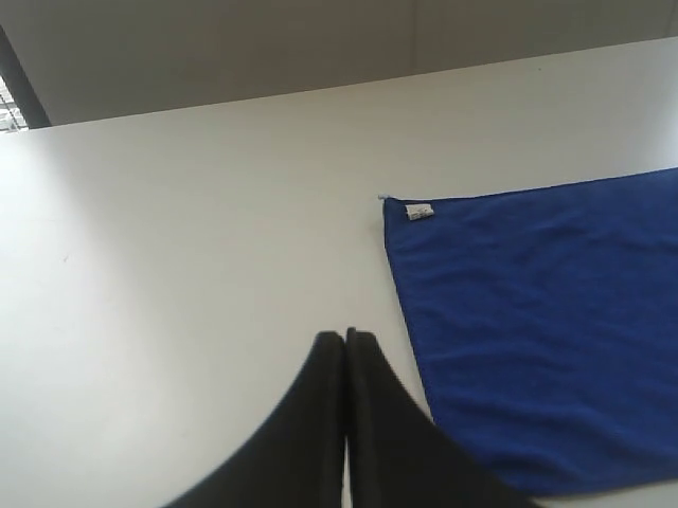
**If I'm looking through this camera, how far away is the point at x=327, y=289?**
It's roughly 44.9 cm from the lens.

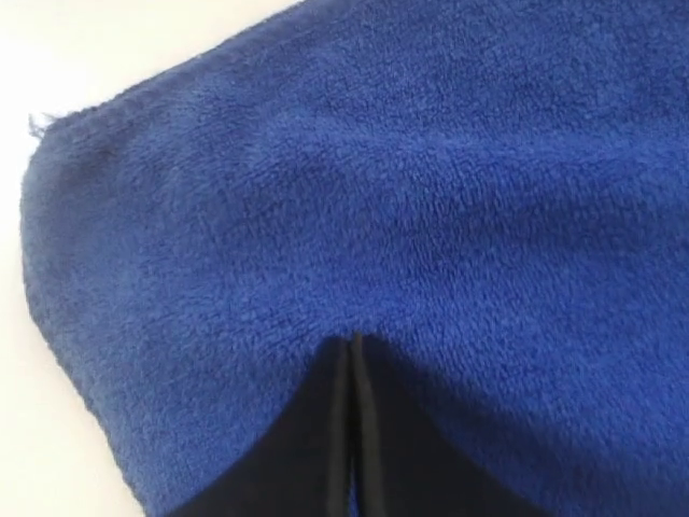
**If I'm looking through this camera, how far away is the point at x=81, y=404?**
It's roughly 14.5 cm from the lens.

